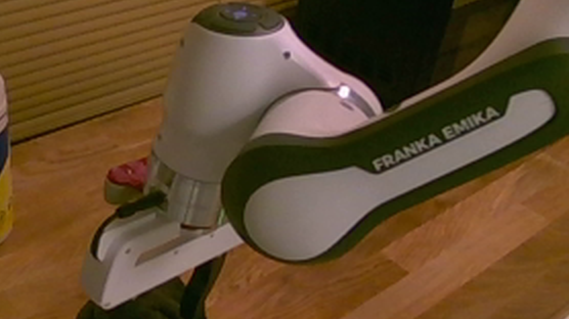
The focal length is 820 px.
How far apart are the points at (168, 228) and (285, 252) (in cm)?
15.2
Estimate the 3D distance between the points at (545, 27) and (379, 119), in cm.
11.2
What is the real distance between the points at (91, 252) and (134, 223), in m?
0.045
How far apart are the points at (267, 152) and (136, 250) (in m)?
0.174
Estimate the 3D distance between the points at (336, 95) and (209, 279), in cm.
26.8
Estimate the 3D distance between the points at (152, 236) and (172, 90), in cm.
12.3
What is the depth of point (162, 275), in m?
0.716
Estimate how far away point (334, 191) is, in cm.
53.0
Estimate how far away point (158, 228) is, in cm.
67.4
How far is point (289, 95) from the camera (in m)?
0.626
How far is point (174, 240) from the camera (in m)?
0.704
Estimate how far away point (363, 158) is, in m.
0.520
